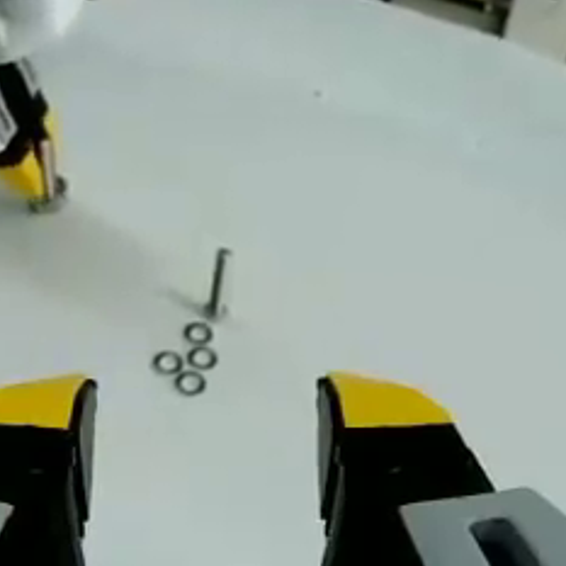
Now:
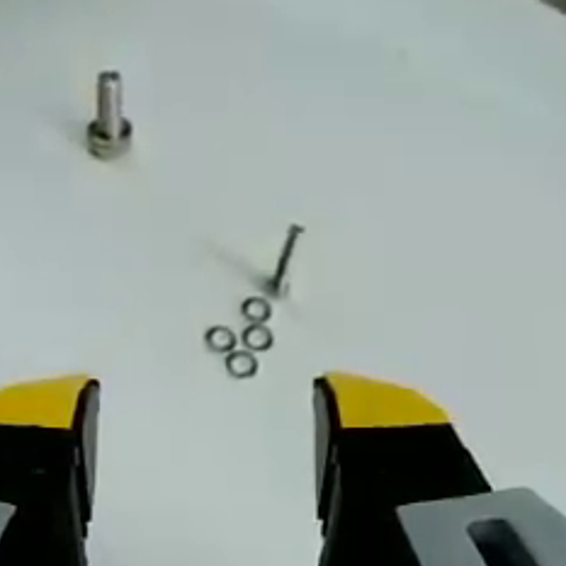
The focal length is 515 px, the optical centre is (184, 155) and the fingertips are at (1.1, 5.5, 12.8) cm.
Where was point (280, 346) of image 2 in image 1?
[223, 363]
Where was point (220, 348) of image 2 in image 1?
[168, 370]
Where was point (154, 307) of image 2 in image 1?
[100, 339]
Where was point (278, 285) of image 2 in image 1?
[215, 309]
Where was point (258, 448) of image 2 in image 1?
[217, 458]
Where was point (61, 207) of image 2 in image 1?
[8, 260]
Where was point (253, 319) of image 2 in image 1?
[196, 342]
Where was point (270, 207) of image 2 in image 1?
[205, 236]
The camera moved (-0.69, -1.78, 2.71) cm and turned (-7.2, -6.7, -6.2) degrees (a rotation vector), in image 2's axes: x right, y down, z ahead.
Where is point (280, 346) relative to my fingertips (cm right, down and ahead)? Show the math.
Same point in image 1: (223, 363)
Lens distortion: significant, but it mostly cancels in the depth
Without the rotation = (223, 363) rotated by (7.2, 6.7, 6.2) degrees = (263, 299)
Disparity in y = 299 - 346 = -47 px
Pixels from centre = 299 - 155 = 144 px
Depth = (focal length · move down - pixels from centre · move ahead) / disparity = (515 · (-1.78) - 144 · 2.71) / (-47) = (-916.7 - 390.24) / (-47) = -1306.94 / (-47) = 27.8 cm
Right of the camera ≈ 5.6 cm
Down from the camera ≈ 11.0 cm
Offset = (right, down, depth) - fingertips = (5.6, 11.0, 27.8) - (1.1, 5.5, 12.8) = (4.5, 5.5, 15.0) cm
Would closing now pinch that exact spot? no
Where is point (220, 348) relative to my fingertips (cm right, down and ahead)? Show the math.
Same point in image 1: (168, 370)
Lens distortion: too large to triangulate
Estimated depth ≈ 28.4 cm
Right of the camera ≈ 2.1 cm
Down from the camera ≈ 11.2 cm
Offset = (right, down, depth) - fingertips = (2.1, 11.2, 28.4) - (1.1, 5.5, 12.8) = (1.0, 5.7, 15.6) cm
Would closing now pinch that exact spot? no
